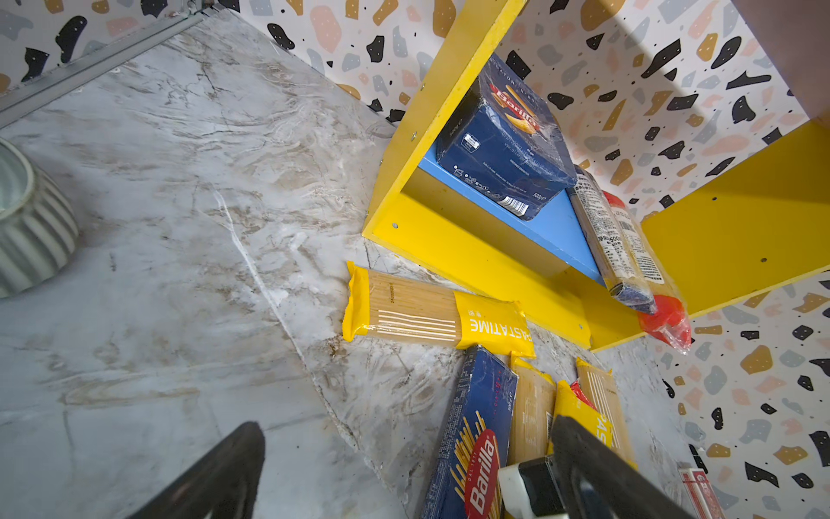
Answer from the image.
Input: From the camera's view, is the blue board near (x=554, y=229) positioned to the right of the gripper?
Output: yes
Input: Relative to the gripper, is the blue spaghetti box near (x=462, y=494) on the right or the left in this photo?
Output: right
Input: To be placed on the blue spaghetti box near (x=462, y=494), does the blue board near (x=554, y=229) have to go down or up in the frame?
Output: down
